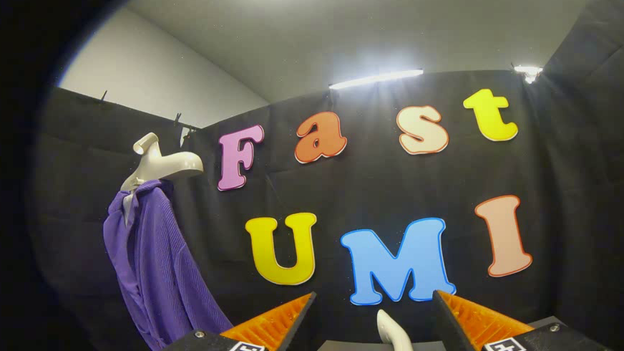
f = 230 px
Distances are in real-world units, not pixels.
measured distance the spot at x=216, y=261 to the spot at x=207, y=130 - 0.773 metres
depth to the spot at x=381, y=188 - 0.741 metres
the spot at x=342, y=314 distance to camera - 0.649 metres
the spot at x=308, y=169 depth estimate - 0.891 metres
